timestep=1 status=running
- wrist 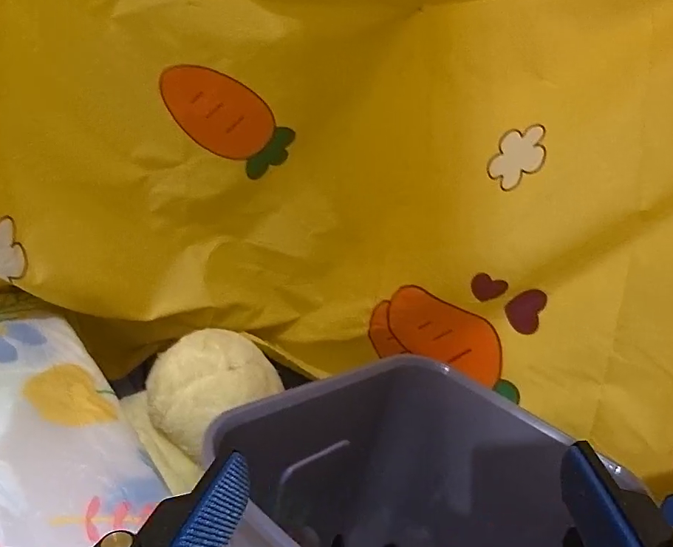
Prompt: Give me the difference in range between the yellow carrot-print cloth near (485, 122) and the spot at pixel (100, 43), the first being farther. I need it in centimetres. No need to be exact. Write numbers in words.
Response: eight centimetres

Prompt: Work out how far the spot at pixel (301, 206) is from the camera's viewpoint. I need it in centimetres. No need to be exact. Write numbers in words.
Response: fifty-three centimetres

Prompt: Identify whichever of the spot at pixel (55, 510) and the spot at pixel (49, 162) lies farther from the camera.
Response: the spot at pixel (49, 162)

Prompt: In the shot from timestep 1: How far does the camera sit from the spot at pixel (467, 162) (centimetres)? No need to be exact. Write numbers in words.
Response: forty-three centimetres

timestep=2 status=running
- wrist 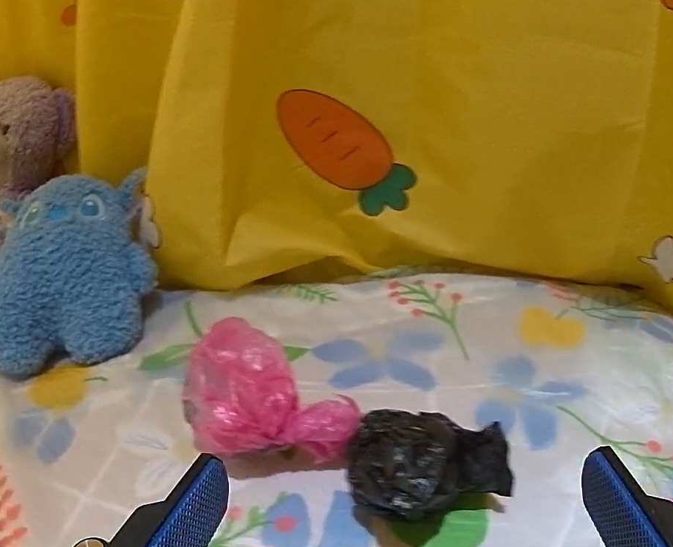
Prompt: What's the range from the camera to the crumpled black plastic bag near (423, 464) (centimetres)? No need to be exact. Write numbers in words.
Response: nineteen centimetres

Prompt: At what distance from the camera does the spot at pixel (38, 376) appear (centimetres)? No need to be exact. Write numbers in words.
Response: thirty-four centimetres

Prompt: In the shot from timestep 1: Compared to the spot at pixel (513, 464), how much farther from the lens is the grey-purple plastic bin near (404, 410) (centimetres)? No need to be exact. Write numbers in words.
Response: five centimetres

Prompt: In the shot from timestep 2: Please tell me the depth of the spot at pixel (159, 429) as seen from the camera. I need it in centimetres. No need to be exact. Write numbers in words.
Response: twenty-nine centimetres

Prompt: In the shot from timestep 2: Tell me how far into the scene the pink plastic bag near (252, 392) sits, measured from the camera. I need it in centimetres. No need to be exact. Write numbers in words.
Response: twenty-three centimetres

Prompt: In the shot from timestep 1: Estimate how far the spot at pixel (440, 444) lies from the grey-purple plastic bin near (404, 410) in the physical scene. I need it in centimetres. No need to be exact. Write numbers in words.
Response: four centimetres

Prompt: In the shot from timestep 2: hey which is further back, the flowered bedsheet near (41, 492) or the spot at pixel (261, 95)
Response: the spot at pixel (261, 95)

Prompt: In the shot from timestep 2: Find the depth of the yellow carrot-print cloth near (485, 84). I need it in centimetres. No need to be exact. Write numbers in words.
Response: thirty-six centimetres

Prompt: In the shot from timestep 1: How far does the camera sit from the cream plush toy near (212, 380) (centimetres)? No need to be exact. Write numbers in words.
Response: thirty-seven centimetres

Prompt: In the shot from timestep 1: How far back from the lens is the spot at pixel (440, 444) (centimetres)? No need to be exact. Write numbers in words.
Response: thirty-five centimetres

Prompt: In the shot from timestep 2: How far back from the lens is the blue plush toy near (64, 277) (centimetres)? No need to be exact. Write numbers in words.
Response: thirty-five centimetres

